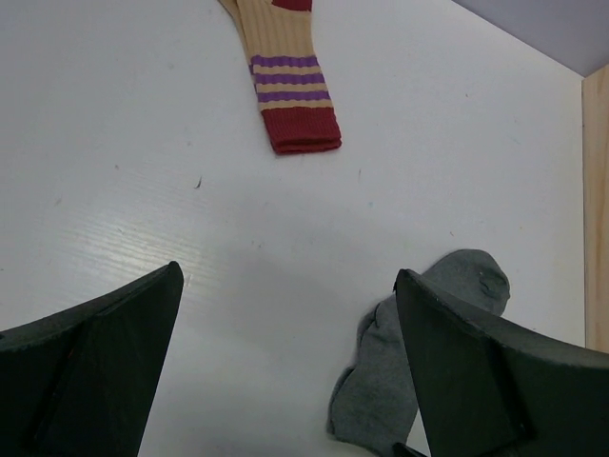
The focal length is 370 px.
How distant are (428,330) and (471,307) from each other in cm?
1.5

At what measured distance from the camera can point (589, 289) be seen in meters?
0.460

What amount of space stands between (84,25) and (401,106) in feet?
1.097

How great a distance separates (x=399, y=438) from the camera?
340 millimetres

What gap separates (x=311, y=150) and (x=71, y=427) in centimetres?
32.8

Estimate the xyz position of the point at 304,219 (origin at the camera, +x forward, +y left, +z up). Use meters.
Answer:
(0.364, -0.002, 0.011)

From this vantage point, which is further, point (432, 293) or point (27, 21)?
point (27, 21)

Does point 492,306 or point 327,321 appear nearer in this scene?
point 327,321

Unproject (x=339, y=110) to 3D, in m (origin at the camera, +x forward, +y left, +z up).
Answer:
(0.406, -0.039, 0.131)

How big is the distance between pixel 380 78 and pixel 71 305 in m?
0.389

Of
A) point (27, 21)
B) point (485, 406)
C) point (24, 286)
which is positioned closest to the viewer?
point (485, 406)

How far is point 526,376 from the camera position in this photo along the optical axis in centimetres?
6.2

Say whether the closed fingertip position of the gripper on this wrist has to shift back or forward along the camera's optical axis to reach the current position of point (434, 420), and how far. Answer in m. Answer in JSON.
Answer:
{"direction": "back", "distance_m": 0.045}

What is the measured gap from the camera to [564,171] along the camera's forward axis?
505 mm

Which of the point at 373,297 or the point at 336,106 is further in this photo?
the point at 336,106

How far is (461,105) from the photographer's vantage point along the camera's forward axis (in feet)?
1.541

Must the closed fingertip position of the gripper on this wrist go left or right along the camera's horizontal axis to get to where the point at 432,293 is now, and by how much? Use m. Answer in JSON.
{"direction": "right", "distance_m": 0.045}

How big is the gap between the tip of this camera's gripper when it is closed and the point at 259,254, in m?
0.195

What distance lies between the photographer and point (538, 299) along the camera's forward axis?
1.431ft

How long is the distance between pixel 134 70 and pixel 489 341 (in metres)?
0.373

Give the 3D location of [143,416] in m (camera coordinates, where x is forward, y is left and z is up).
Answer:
(0.115, 0.050, -0.058)

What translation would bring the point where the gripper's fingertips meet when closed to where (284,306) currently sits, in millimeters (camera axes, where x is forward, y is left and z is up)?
(188, 11, -50)

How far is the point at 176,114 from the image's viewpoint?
1.137 feet

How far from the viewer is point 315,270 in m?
0.355

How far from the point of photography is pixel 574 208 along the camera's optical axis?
19.44 inches

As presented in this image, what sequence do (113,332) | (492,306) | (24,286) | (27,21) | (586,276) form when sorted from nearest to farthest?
(113,332) < (24,286) < (27,21) < (492,306) < (586,276)

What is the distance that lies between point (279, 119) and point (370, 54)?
162 mm
